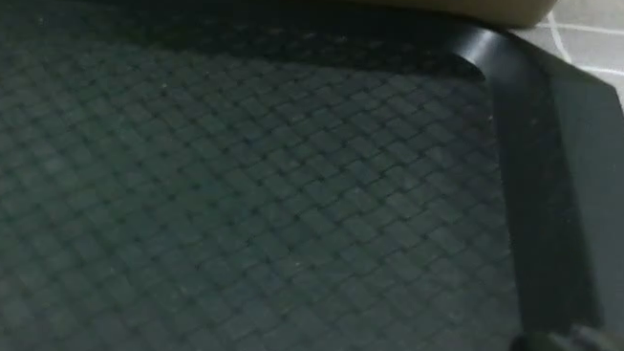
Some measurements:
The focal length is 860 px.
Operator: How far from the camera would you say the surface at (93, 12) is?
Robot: Looks like 392 mm.
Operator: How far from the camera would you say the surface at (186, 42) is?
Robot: Looks like 383 mm.
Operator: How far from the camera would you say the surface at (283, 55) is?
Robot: Looks like 383 mm.
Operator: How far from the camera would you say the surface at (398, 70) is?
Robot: Looks like 384 mm.
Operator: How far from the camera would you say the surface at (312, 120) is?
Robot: Looks like 353 mm.
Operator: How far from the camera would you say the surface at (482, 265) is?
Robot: Looks like 304 mm.
